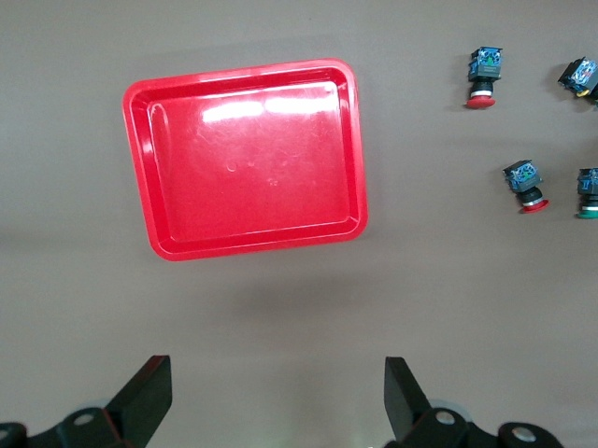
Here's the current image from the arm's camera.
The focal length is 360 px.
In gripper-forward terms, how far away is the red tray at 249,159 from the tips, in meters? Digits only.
0.400
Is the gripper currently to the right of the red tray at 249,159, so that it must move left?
yes
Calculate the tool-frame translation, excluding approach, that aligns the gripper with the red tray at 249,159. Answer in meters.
left: 0.071, up: 0.133
